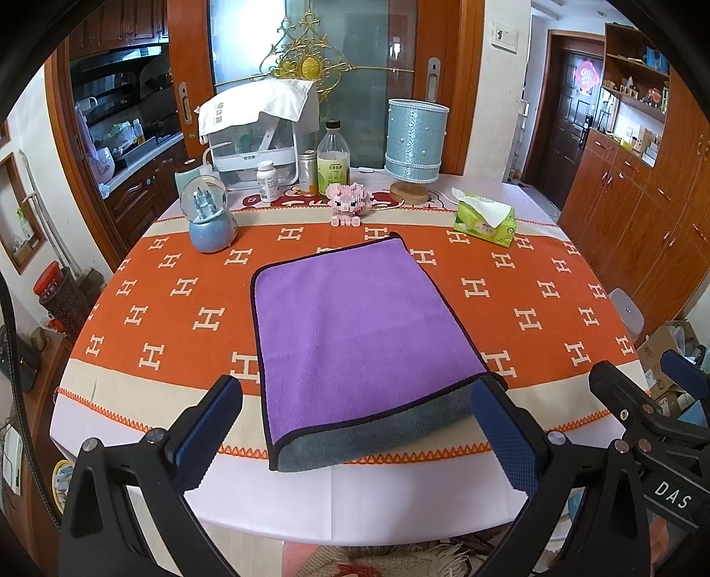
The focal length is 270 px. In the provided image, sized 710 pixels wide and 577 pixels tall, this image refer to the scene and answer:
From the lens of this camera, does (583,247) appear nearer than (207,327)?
No

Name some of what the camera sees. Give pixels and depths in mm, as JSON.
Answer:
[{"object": "green tissue pack", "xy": [485, 219], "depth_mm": 472}, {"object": "snow globe", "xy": [208, 217], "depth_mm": 455}, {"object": "covered appliance", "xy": [262, 133], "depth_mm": 578}, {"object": "purple towel", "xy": [350, 328], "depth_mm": 377}, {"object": "blue lamp", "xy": [415, 142], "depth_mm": 499}, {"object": "pink brick toy", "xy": [348, 199], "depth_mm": 515}]

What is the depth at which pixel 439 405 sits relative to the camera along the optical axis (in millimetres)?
288

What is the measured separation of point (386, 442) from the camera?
26.5 cm

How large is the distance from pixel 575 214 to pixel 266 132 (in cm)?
228.8

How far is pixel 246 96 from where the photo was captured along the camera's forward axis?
1.609 feet

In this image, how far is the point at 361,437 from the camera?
0.265 meters

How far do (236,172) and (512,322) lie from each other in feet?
2.486

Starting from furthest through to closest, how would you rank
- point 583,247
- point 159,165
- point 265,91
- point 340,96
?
point 583,247 → point 159,165 → point 340,96 → point 265,91

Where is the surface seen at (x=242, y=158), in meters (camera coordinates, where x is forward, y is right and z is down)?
(0.604, -0.292, -0.372)

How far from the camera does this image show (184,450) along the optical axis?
63 millimetres

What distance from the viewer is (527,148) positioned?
2.376m

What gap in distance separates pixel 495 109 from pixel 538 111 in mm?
2691

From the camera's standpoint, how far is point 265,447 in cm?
26.9

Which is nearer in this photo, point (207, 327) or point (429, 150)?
point (207, 327)

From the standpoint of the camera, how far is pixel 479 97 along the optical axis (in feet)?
1.912

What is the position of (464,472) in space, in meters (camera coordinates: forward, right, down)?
(0.248, 0.127, 0.196)

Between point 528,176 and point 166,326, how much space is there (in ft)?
12.061
